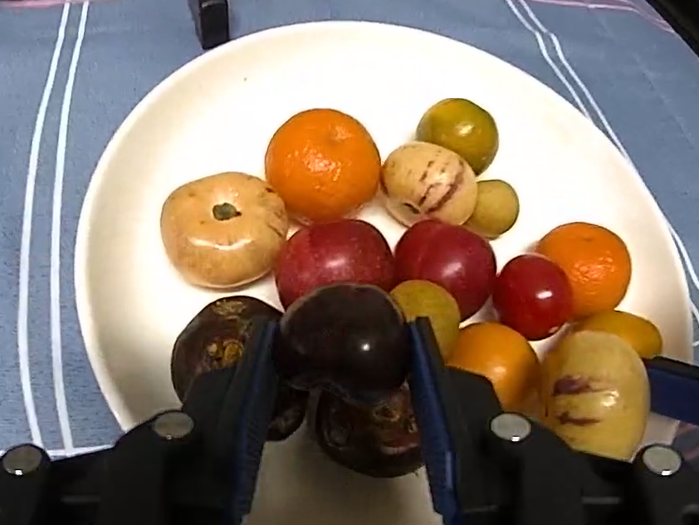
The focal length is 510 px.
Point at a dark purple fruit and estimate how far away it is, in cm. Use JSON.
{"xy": [341, 341], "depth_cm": 10.7}
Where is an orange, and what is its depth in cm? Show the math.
Location: (323, 162)
Endpoints: (289, 118), (357, 209)
Size in the image = √((357 − 289)² + (209 − 118)²) = 114 px
Real size ≈ 4.3 cm
Depth = focal length × real size / size in the image = 510 × 4.3 / 114 = 19.2 cm
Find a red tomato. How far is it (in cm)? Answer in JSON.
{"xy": [535, 301], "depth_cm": 16.8}
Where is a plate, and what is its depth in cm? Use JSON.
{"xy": [323, 522], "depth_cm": 13.1}
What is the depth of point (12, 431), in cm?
13.9
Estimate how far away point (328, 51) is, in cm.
24.9
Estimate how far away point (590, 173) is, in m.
0.240
